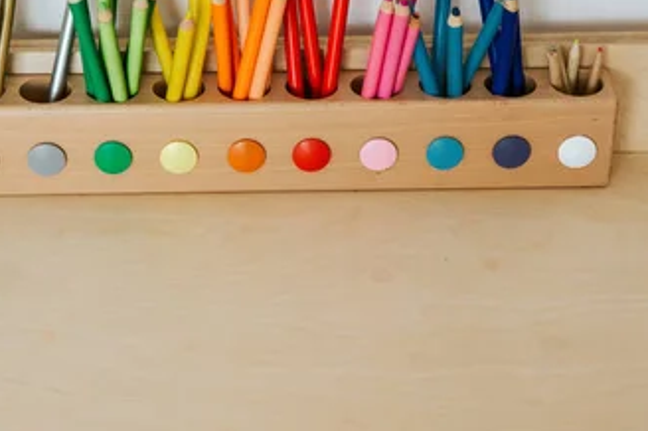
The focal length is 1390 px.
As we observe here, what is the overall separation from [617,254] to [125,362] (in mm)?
322

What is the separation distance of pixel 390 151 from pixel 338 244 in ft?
0.24

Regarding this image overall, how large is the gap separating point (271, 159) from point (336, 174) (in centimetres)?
5

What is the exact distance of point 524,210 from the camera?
0.93 meters

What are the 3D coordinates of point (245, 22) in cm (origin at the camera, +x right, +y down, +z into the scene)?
(-5, -13, 91)

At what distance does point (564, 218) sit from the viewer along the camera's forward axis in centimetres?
93

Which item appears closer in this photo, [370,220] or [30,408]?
[30,408]

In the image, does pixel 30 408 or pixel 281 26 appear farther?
pixel 281 26

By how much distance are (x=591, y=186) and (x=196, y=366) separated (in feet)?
1.02

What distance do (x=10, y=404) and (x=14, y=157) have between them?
20 centimetres

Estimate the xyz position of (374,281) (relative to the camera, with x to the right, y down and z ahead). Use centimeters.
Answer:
(3, 4, 87)

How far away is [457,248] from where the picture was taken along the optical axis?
0.90 meters

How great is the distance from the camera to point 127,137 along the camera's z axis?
0.92 metres

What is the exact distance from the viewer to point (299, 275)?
34.7 inches

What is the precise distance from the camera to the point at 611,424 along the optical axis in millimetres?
776

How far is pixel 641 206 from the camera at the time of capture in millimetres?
942

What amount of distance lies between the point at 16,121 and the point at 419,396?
329mm

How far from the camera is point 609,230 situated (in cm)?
92

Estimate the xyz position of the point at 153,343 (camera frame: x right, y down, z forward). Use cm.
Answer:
(-10, 8, 83)

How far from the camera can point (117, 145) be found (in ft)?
3.03
